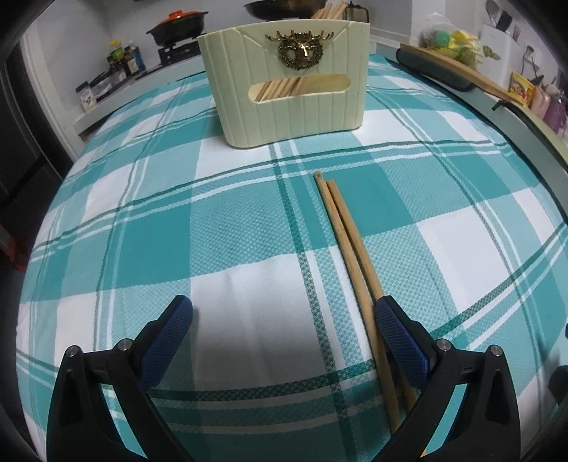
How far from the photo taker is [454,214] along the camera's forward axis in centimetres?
14.3

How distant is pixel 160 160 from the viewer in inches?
8.78

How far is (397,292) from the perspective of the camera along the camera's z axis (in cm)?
11.7

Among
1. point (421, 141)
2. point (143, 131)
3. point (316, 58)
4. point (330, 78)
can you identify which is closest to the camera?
point (316, 58)

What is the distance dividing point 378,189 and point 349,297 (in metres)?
0.094

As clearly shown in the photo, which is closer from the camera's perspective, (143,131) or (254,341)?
(254,341)

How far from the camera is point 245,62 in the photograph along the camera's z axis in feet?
0.445

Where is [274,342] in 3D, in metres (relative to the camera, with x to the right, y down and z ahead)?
(-0.004, 0.059, 0.109)

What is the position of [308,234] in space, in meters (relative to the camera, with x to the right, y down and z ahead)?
(0.018, -0.001, 0.147)

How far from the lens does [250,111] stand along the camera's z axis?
6.95 inches

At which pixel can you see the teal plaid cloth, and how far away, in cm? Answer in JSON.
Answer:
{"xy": [160, 231], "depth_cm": 16.2}

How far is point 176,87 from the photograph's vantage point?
0.418 m

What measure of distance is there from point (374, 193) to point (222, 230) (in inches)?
4.73

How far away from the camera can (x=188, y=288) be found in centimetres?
13.2

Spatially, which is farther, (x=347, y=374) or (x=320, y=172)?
(x=320, y=172)

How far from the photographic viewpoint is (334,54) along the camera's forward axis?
0.460ft

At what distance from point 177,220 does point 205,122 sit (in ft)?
0.566

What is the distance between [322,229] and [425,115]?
0.264m
